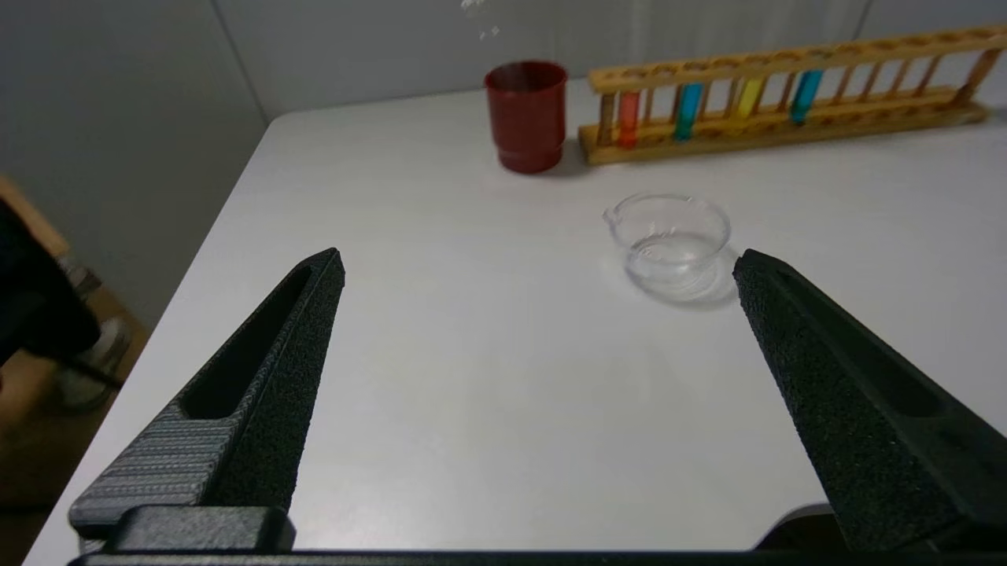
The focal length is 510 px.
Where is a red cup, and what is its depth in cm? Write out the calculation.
Location: (522, 108)
Opposite edges: (525, 61), (525, 173)
Size in pixels = 173 − 61 = 112 px
Physical size ≈ 11.4 cm
Distance from the camera = focal length × physical size ÷ size in pixels = 510 × 11.4 ÷ 112 = 51.9 cm
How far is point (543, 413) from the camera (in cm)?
32.5
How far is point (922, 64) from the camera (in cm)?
61.3
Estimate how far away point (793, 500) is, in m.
0.272
